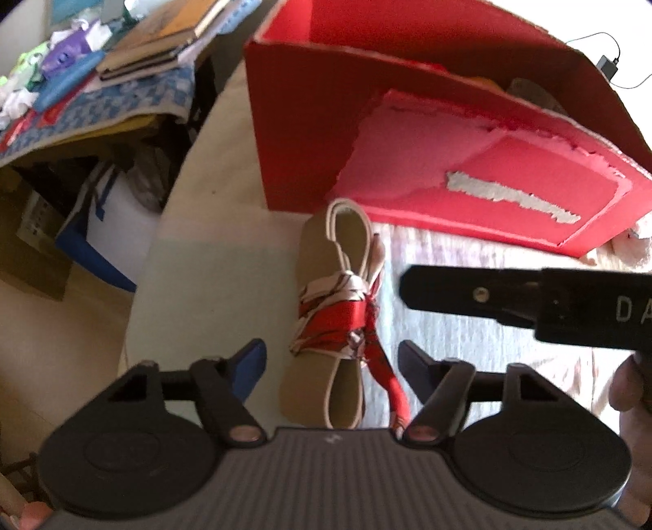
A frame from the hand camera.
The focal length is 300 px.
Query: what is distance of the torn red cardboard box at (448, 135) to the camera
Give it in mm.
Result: about 126 mm
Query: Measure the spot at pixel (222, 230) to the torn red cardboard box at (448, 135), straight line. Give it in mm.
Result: about 158 mm
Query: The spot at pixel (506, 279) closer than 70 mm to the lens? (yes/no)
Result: no
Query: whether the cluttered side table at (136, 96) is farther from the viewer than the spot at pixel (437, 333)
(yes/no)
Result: yes
